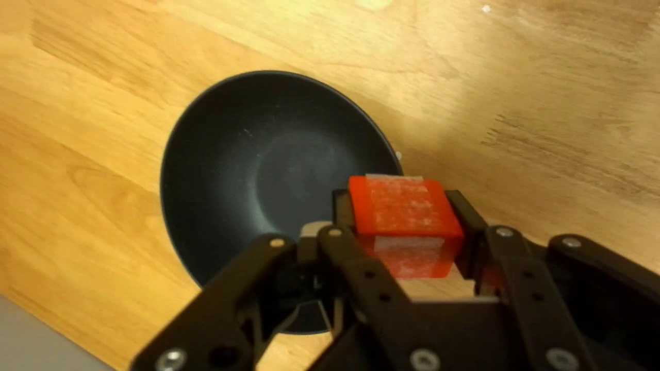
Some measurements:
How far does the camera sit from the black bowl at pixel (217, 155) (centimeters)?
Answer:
28.9
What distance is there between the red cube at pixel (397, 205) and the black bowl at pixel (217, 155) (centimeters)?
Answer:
18.1
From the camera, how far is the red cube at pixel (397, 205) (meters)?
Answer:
0.151
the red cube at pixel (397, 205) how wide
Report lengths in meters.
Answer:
0.041
